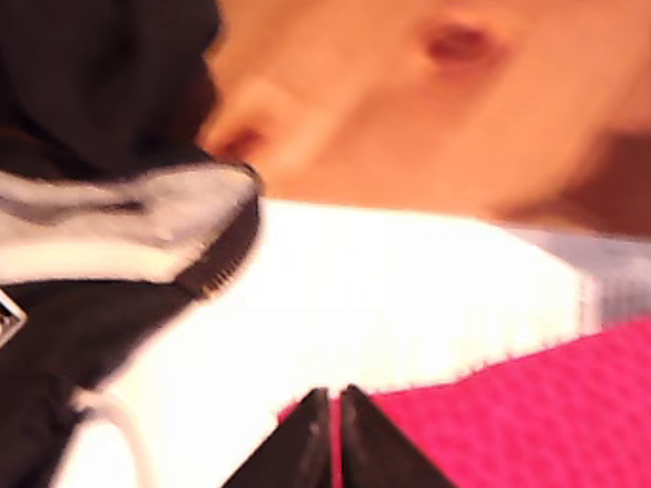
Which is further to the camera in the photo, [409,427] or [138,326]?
[138,326]

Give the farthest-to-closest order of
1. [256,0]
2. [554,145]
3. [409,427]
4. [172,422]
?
[256,0] > [554,145] > [172,422] > [409,427]

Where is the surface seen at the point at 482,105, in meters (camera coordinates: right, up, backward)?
(0.068, 0.060, -0.376)

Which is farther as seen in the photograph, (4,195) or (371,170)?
(371,170)

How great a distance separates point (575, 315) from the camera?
32.9cm

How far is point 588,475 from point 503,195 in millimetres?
126

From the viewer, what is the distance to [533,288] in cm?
33.5

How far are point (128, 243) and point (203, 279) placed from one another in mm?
33

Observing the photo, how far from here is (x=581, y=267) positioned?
1.106ft

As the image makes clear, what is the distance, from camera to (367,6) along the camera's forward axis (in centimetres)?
40.5

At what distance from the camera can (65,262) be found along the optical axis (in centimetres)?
33.7

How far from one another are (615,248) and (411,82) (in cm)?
11.4

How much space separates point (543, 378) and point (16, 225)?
0.691 feet

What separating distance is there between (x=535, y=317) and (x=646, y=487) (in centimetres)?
7.9

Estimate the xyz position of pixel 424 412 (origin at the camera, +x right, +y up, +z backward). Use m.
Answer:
(0.031, -0.053, -0.272)

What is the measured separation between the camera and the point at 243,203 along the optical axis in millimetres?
343

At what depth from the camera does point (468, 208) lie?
35.3cm

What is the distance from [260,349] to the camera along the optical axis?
1.084 ft

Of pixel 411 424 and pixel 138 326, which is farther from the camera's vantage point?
pixel 138 326

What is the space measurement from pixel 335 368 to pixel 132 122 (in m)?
0.12

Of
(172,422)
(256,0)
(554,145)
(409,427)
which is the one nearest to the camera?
(409,427)

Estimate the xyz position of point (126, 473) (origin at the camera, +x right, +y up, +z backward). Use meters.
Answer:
(-0.071, -0.082, -0.309)

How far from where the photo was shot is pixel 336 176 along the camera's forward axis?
36.4 cm
